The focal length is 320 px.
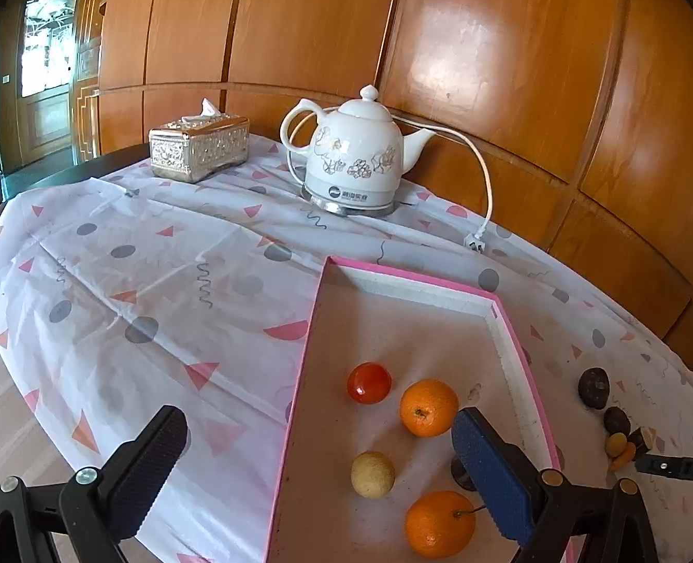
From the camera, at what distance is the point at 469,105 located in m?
0.460

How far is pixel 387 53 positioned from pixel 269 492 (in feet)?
2.108

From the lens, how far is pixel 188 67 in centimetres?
62.6

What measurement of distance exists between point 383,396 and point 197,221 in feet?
1.037

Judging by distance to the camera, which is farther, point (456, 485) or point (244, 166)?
point (244, 166)

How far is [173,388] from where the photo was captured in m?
0.186

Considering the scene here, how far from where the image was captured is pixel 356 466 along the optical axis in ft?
0.513

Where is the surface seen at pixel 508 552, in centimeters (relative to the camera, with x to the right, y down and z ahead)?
(11.3, 17.1, 13.0)

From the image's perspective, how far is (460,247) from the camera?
0.401 metres

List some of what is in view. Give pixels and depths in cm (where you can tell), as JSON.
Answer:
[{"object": "pale yellow round fruit", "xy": [371, 475], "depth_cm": 14.9}, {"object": "white ceramic kettle", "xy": [354, 156], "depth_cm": 42.2}, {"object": "shallow pink-rimmed cardboard tray", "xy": [317, 327]}, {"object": "small red tomato-like fruit", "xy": [369, 383], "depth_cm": 20.1}, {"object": "ornate silver tissue box", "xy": [199, 146], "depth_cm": 46.2}]

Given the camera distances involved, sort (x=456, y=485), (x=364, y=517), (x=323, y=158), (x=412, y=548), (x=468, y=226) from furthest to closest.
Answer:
(x=468, y=226) > (x=323, y=158) > (x=456, y=485) > (x=364, y=517) > (x=412, y=548)

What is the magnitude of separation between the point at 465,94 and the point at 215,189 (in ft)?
1.460

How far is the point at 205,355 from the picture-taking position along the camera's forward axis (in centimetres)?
21.6

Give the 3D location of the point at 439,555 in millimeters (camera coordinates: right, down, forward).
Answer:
(54, 140, 115)

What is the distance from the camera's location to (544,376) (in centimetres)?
28.1

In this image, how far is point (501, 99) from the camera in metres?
0.428

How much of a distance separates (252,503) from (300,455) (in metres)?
0.042

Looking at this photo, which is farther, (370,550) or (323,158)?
(323,158)
